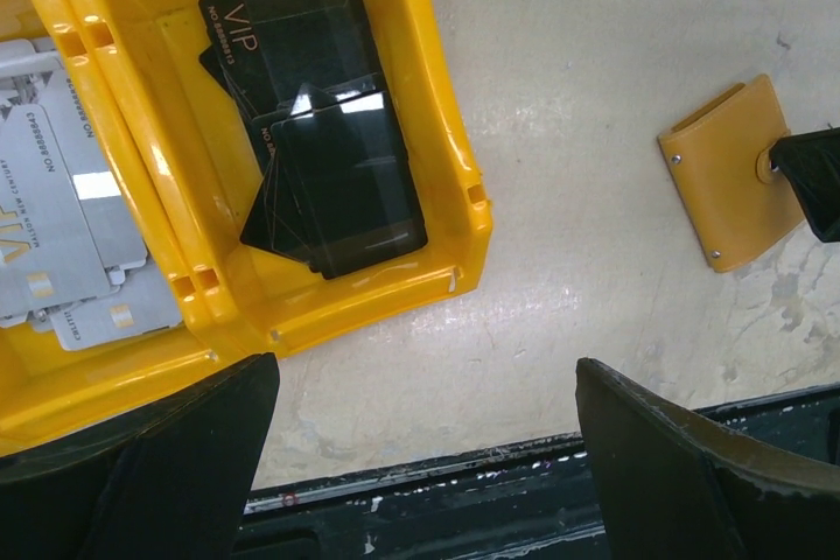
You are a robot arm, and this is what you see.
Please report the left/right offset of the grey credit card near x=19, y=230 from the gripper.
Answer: 18.1 centimetres to the left
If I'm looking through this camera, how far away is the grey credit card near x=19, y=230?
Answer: about 21.7 centimetres
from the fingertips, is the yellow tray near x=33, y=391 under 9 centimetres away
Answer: no
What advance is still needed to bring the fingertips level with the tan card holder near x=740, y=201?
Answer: about 17.2 centimetres
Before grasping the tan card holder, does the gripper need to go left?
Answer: no
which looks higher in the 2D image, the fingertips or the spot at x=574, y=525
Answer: the fingertips
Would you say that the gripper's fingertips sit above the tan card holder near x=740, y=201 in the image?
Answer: no
